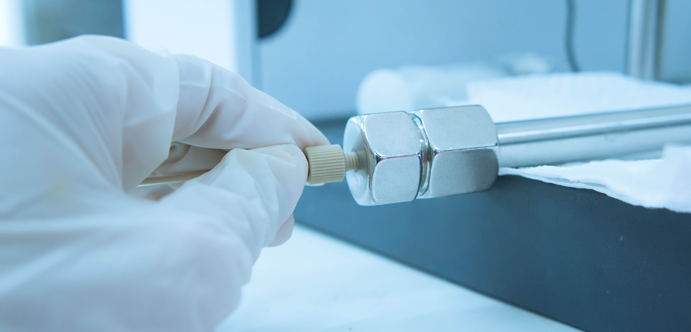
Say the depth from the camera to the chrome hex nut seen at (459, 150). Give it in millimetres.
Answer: 120
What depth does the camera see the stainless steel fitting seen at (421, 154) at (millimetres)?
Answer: 120
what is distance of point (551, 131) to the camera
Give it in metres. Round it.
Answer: 0.13
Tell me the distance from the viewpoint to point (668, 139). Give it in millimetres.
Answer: 144
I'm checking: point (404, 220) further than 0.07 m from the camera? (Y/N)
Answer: Y
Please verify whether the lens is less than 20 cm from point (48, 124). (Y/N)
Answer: Y
